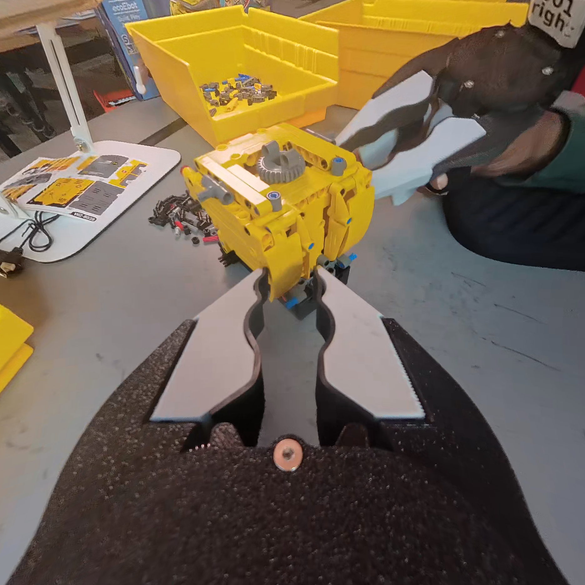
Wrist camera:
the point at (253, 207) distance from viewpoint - 12.4 cm
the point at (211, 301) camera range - 22.2 cm
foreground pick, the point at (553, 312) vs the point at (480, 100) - the point at (480, 100)
